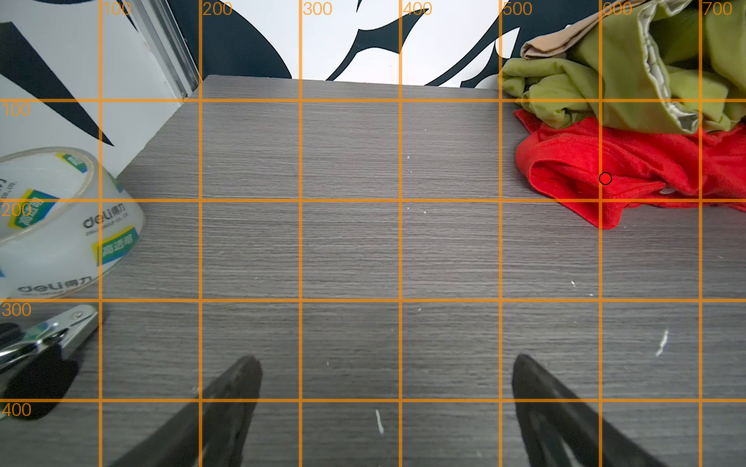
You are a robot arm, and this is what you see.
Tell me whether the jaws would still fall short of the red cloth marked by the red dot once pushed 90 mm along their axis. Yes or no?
yes
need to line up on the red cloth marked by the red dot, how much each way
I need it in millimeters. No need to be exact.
right 192 mm, up 21 mm
